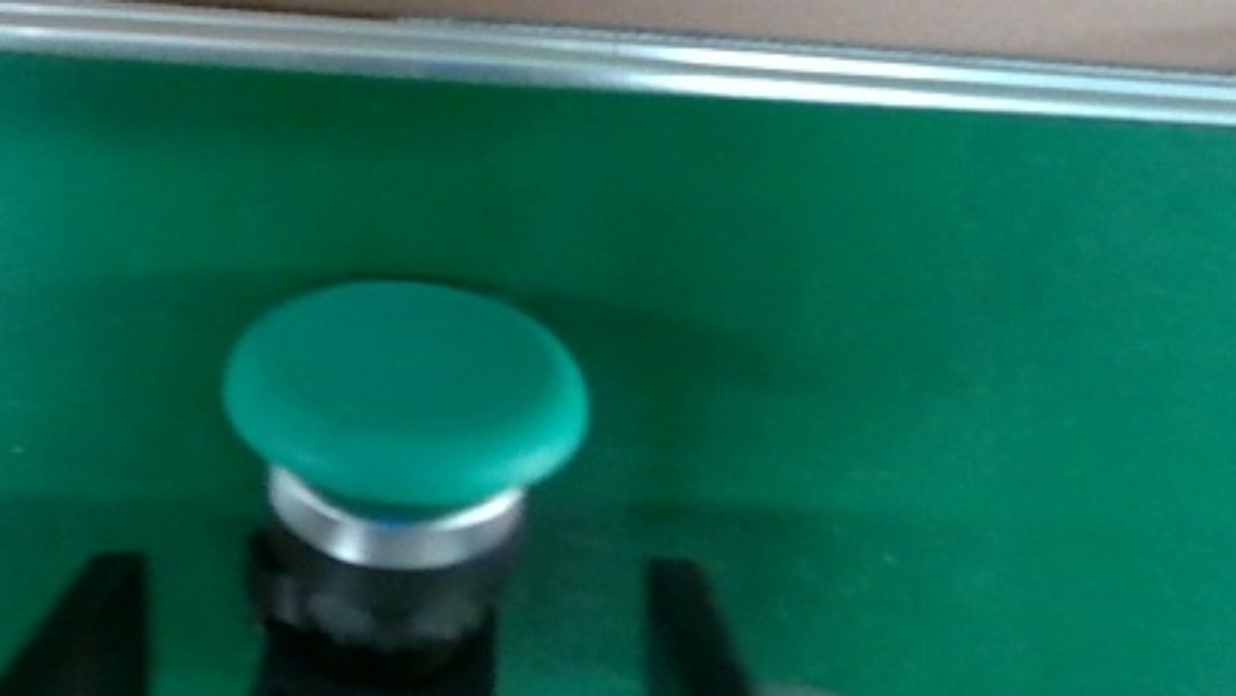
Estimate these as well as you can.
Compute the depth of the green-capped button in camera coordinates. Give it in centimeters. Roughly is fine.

~13 cm

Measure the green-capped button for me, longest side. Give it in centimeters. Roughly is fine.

~4 cm

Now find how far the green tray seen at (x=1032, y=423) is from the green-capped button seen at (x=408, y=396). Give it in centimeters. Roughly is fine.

~8 cm

